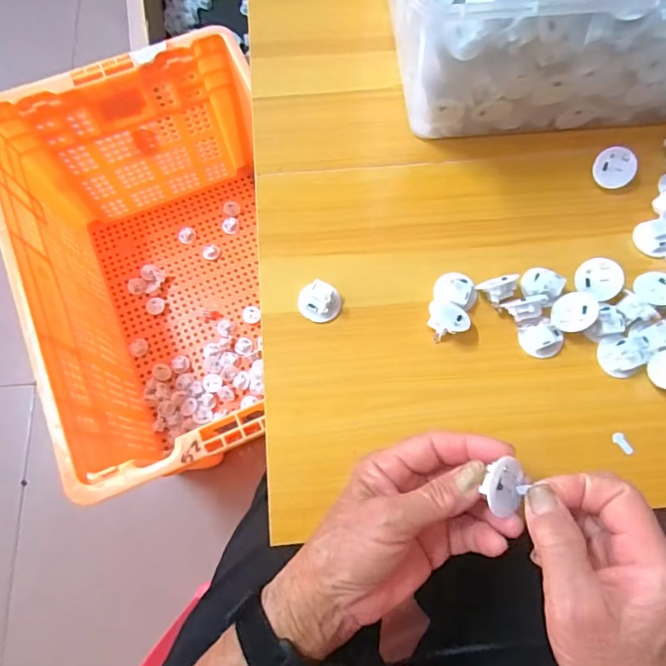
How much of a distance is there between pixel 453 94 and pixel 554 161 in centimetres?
11.7

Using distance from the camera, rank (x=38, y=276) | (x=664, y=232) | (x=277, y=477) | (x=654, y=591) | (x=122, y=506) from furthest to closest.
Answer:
(x=122, y=506)
(x=38, y=276)
(x=664, y=232)
(x=277, y=477)
(x=654, y=591)

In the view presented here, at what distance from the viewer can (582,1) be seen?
29.5cm

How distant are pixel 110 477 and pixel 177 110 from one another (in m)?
0.582

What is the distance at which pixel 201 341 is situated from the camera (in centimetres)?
88.4

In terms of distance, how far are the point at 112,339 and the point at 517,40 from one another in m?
0.730

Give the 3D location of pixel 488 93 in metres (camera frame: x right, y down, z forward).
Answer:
(0.121, -0.187, 0.372)

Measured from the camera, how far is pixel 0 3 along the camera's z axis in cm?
145.3

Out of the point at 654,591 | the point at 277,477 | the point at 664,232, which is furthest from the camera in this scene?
the point at 664,232

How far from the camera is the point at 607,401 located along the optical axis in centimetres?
35.9

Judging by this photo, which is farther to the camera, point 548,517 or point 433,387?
point 433,387

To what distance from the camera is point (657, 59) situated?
1.149ft

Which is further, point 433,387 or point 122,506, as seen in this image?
point 122,506

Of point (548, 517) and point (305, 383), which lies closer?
point (548, 517)

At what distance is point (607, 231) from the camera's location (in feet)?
1.320

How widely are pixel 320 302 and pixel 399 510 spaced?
16.8 cm

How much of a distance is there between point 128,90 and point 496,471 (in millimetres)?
737

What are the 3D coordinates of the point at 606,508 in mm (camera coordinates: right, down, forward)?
(141, 90, 246)

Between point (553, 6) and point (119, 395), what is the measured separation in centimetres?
73.4

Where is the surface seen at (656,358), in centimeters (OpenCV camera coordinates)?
(24.4, 2.0, 36.0)

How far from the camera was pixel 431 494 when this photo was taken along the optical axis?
26.6cm

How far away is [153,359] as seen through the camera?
2.867 feet

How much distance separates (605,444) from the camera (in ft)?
1.141
